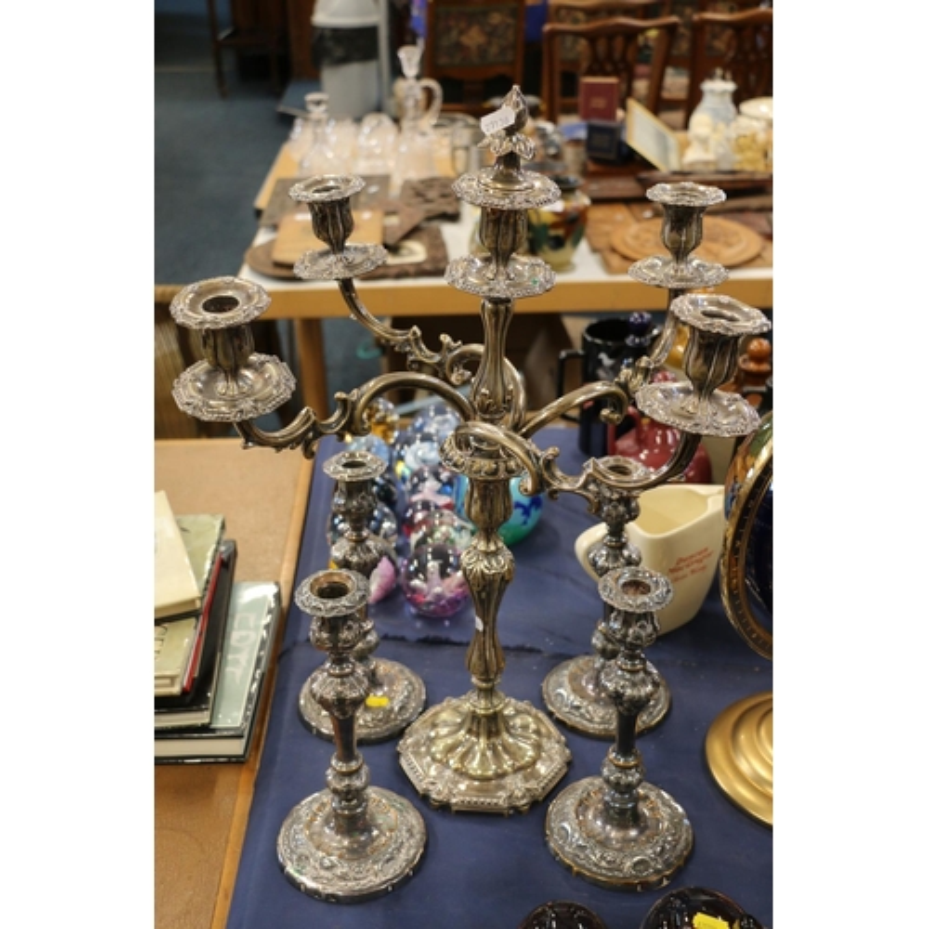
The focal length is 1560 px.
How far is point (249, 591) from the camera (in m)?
1.614
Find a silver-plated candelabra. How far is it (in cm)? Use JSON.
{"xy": [489, 428], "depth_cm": 121.0}
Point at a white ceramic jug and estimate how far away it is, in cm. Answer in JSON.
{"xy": [673, 543], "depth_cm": 151.3}
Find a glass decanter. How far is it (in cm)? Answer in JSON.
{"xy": [417, 119], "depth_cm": 289.5}
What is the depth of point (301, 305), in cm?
238.9
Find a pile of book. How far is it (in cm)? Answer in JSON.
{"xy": [207, 640], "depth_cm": 150.7}
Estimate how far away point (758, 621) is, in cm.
135.2
